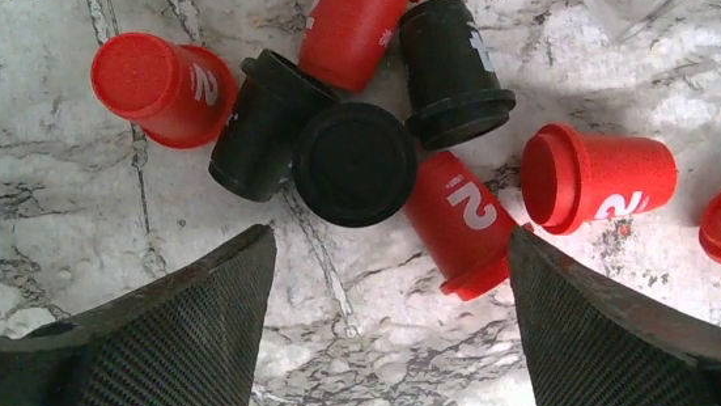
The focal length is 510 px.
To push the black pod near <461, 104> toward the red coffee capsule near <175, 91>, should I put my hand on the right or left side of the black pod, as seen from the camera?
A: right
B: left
A: right
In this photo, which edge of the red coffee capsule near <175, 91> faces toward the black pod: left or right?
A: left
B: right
B: right
